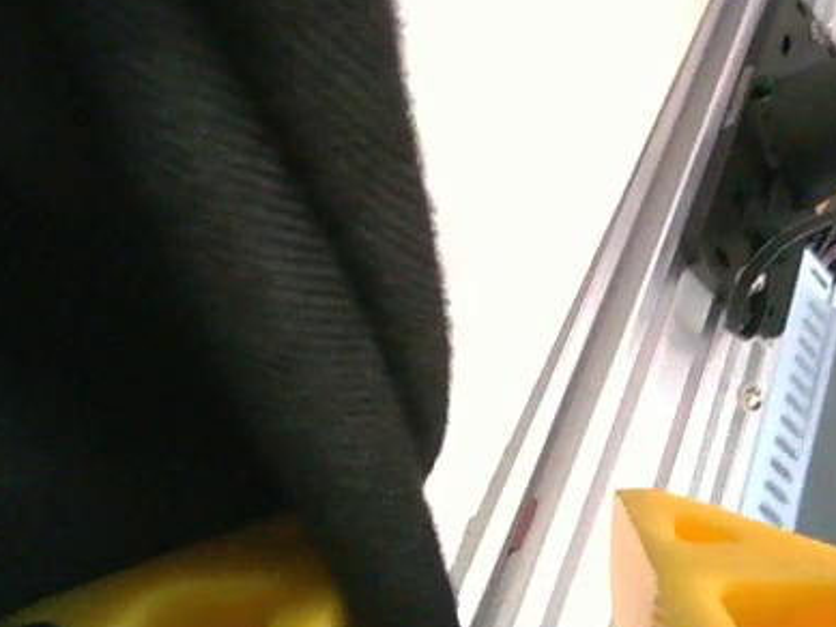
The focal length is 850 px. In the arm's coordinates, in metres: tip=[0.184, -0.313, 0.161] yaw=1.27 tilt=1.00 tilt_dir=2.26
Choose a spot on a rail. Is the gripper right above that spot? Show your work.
Rail: pixel (654, 278)
Spot straight below the gripper: (107, 518)
Error right in the image ≈ 0.201 m
Error up in the image ≈ 0.090 m
Image right, in the arm's axes = (cos(yaw), sin(yaw)) = (cos(1.27), sin(1.27)) = (0.296, 0.955)
Image up, in the arm's axes = (-sin(yaw), cos(yaw)) = (-0.955, 0.296)
Move = error right × image right + error up × image up = 0.201 × (0.296, 0.955) + 0.090 × (-0.955, 0.296) = (-0.026, 0.219) m
Goal = tip + move = (0.184, -0.313) + (-0.026, 0.219) = (0.158, -0.094) m
Length of the move = √((-0.026)² + 0.219²) = 0.221 m
Lined up (within 0.02 m)? 0.221 ≥ 0.02, so no
